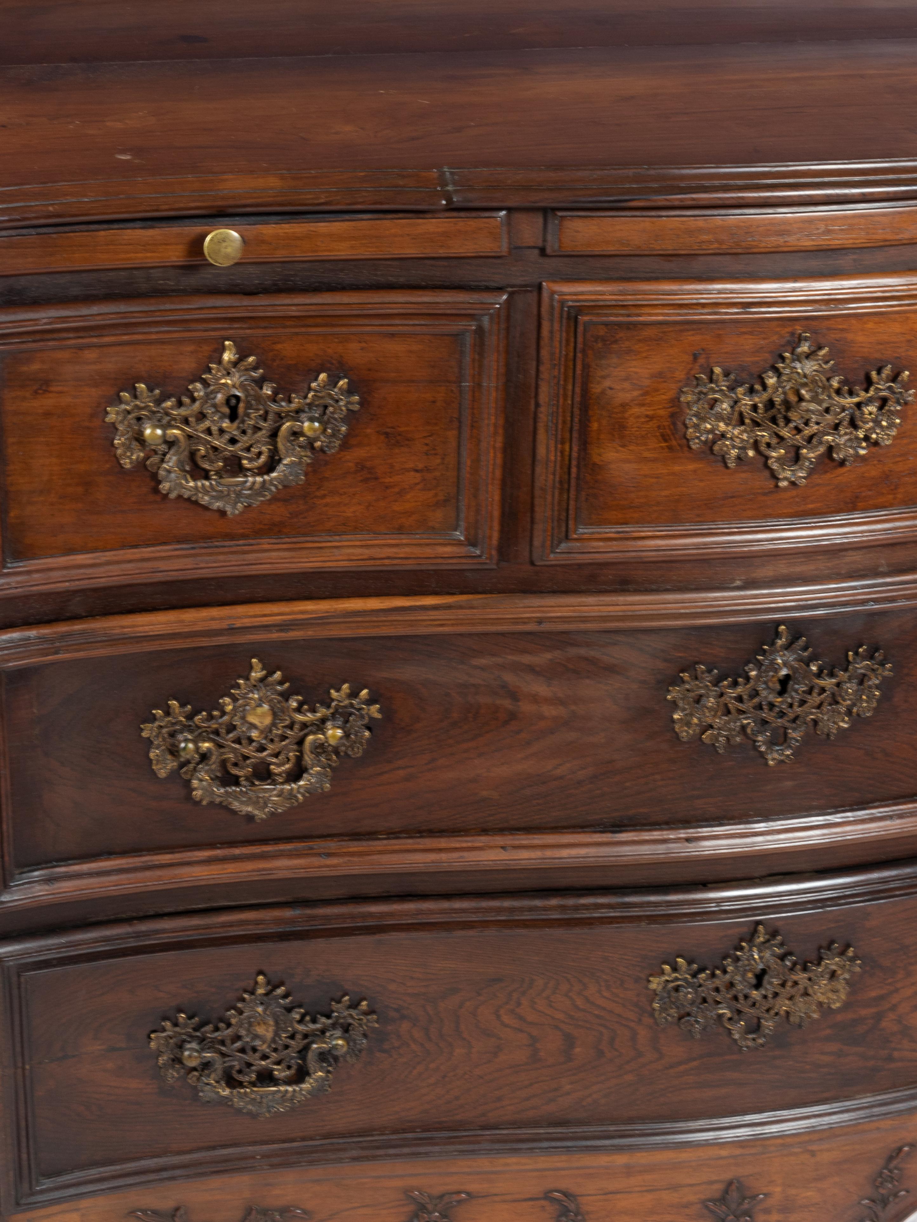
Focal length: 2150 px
Seen from the camera, the floral brass ornament at pixel [230, 433] lies at a depth of 1.35 m.
In this image, the depth of pixel [290, 923] is roughly 1.51 m.
The z-distance from the camera to pixel [559, 594] is 1.44 m.
Pixel [501, 892] has a depth from the camera of 1.53 m.
From the viewpoint of this photo, pixel [178, 406] is 1.34 m away.
